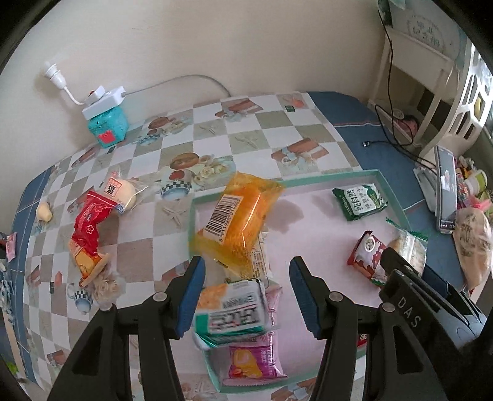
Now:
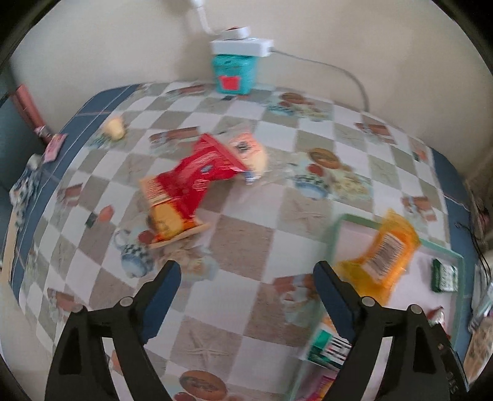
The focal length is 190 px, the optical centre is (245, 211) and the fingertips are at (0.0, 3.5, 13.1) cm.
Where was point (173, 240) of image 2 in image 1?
[95, 275]
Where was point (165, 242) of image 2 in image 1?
[89, 278]
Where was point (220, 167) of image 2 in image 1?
[97, 211]
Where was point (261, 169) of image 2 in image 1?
[126, 198]
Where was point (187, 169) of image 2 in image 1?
[80, 222]
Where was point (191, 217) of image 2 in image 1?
[95, 253]
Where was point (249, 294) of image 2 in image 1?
[150, 293]
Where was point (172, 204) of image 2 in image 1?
[83, 250]
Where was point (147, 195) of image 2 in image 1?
[72, 252]
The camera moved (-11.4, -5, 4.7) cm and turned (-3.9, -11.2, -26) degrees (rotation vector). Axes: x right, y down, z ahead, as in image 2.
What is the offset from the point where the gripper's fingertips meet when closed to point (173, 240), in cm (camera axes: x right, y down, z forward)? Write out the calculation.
In image 1: (95, 275)
Lens distortion: too large to triangulate
Depth ≈ 19.1 cm
Right of the camera ≈ -7.7 cm
Down from the camera ≈ 3.1 cm
Offset = (right, down, depth) - fingertips = (-7.7, 3.1, 19.1) - (0.0, 3.5, 13.1) = (-7.7, -0.4, 6.0) cm
If I closed now, would that point be between the fingertips? no
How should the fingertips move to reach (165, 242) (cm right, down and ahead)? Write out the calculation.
In image 1: (89, 278)
Lens distortion: too large to triangulate
Depth ≈ 18.7 cm
Right of the camera ≈ -8.5 cm
Down from the camera ≈ 3.3 cm
Offset = (right, down, depth) - fingertips = (-8.5, 3.3, 18.7) - (0.0, 3.5, 13.1) = (-8.5, -0.2, 5.6) cm
If I closed now, would that point be between the fingertips? no
